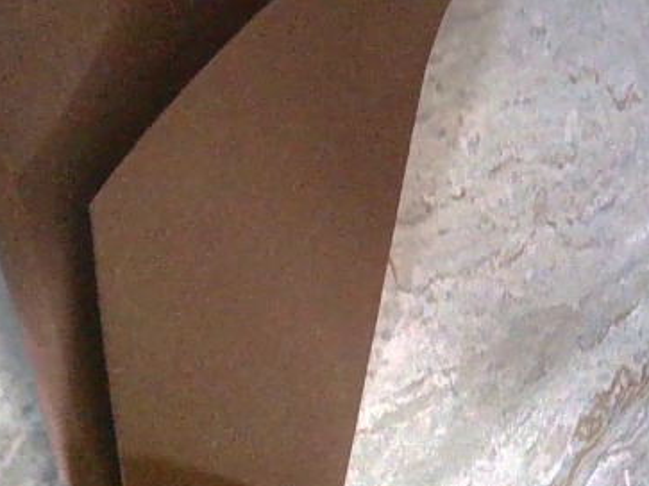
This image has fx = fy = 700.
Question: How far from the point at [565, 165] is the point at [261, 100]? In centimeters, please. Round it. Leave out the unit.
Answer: 8

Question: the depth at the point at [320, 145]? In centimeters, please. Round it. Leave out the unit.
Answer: 9

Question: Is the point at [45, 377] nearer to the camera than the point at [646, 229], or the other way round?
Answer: point at [45, 377]

